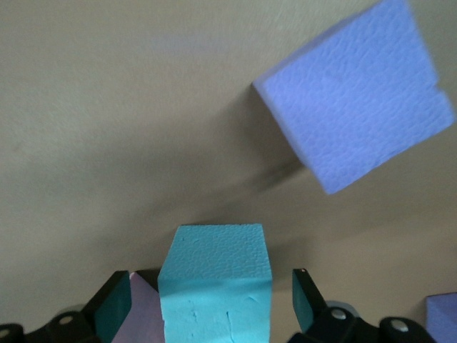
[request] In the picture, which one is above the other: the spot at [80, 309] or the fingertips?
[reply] the fingertips
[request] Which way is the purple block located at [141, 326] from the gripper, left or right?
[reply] left
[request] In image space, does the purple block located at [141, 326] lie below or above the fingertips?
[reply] below
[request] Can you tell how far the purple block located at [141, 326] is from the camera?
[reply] 18 cm
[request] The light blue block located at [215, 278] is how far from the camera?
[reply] 14 cm
